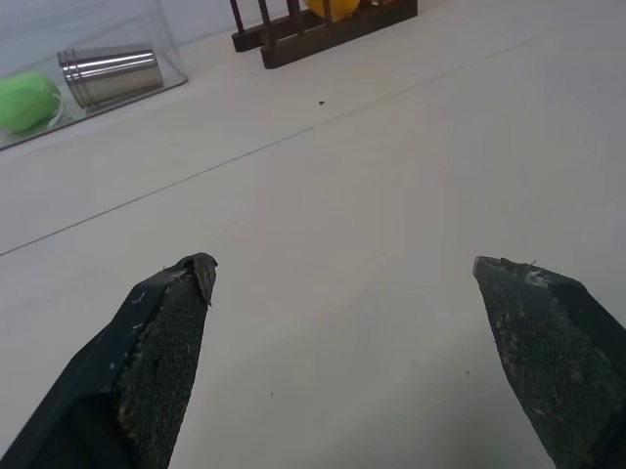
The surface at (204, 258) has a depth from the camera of 3.9 inches.
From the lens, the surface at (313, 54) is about 17.0 inches away.
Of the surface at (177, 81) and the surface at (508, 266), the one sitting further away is the surface at (177, 81).
